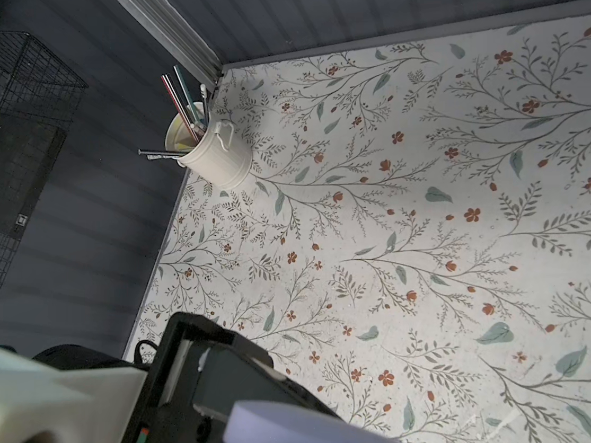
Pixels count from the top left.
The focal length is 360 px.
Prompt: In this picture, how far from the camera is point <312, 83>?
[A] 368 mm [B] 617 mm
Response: B

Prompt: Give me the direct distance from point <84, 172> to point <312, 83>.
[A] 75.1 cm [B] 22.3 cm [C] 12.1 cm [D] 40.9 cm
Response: D

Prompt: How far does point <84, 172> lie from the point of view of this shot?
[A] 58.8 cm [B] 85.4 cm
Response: A

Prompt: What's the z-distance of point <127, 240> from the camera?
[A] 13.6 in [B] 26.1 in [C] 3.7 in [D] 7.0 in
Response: B

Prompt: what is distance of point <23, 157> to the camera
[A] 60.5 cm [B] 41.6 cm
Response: B

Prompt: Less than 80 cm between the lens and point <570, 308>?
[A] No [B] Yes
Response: B

